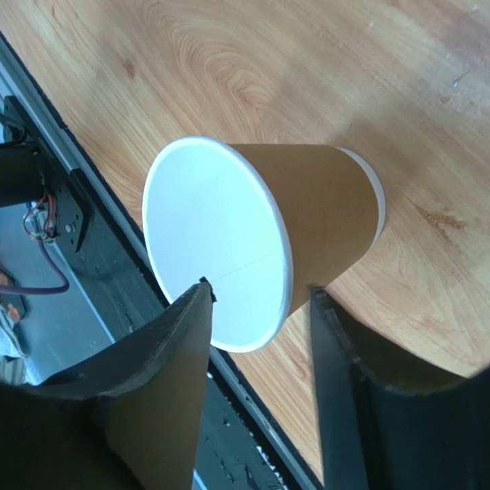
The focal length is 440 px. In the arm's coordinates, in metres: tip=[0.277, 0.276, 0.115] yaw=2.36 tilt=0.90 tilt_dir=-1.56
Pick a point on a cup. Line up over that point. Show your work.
Cup: at (266, 211)
Where the gripper would land: (274, 286)
Gap right in the picture ~ -0.001 m
Gap up in the picture ~ 0.028 m
Picture right, in the arm's axes = (cos(yaw), sin(yaw)) = (cos(2.36), sin(2.36)) = (-0.710, 0.704)
Picture up, in the arm's axes = (-sin(yaw), cos(yaw)) = (-0.704, -0.710)
Move = gap right * picture right + gap up * picture up = -0.001 * (-0.710, 0.704) + 0.028 * (-0.704, -0.710) = (-0.019, -0.021) m
Target = tip + move = (0.277, 0.276) + (-0.019, -0.021) = (0.258, 0.255) m
Distance to move = sqrt((-0.019)**2 + (-0.021)**2) = 0.028 m
Lined up already (within 0.02 m)? 0.028 >= 0.02, so no
